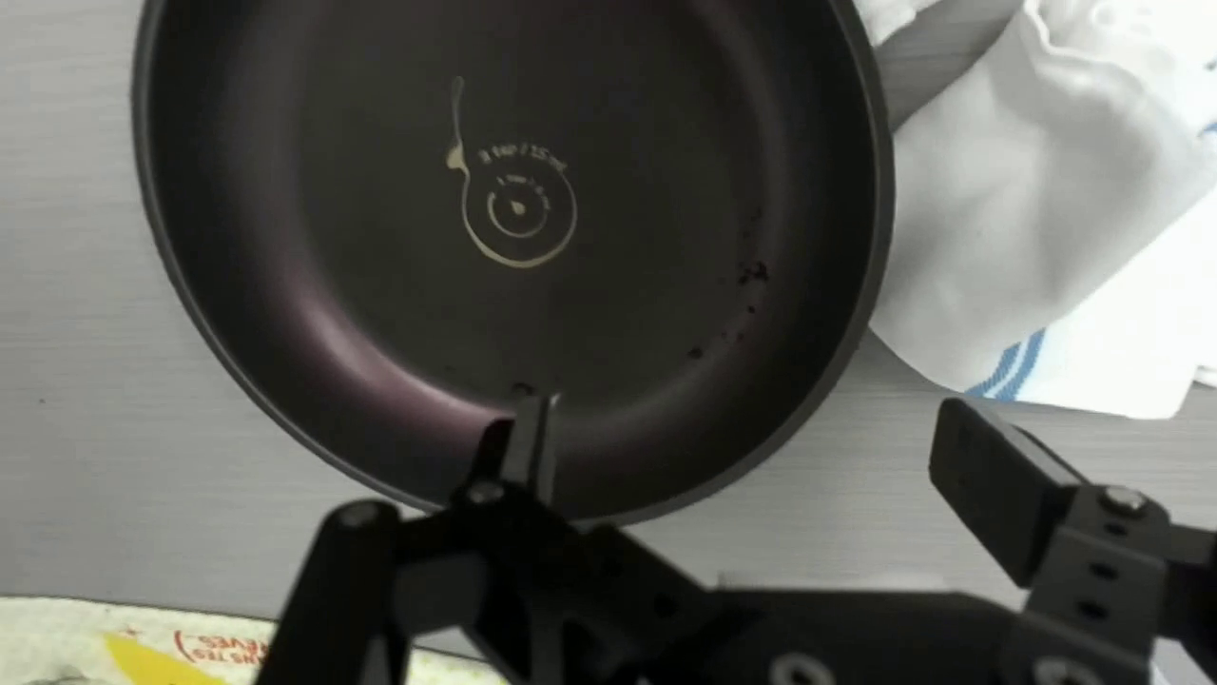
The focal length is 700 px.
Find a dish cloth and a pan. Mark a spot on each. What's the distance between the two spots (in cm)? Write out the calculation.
Dish cloth: pixel (1046, 307), depth ~ 31.5 cm
Pan: pixel (500, 201), depth ~ 34.1 cm
Gap across the image ~ 25.6 cm
Depth gap = 34.1 - 31.5 = 2.6 cm
Distance = sqrt(gap across the image**2 + depth gap**2) = sqrt(25.6**2 + 2.6**2) = 25.7 cm
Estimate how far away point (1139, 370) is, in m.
0.330
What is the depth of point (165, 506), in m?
0.470
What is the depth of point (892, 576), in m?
0.410
